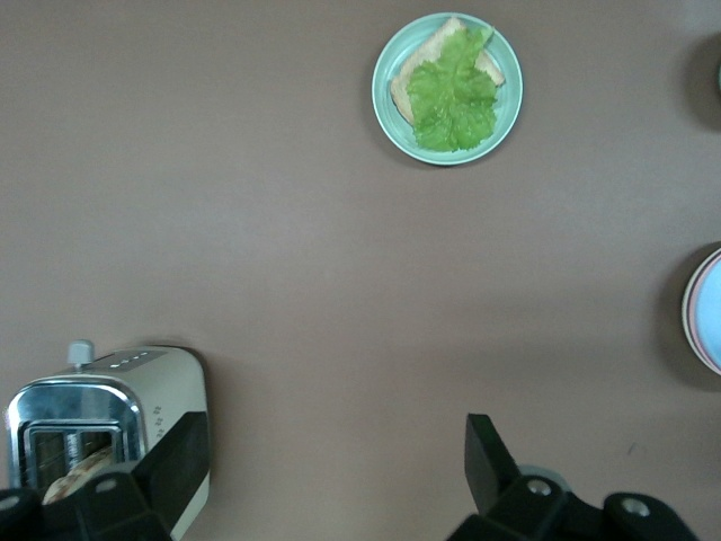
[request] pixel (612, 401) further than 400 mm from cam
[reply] Yep
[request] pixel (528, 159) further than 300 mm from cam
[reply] Yep
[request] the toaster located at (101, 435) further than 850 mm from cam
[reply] Nope
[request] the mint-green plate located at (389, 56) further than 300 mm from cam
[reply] Yep
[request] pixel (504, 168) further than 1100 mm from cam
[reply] Nope
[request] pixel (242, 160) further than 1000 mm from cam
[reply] Nope
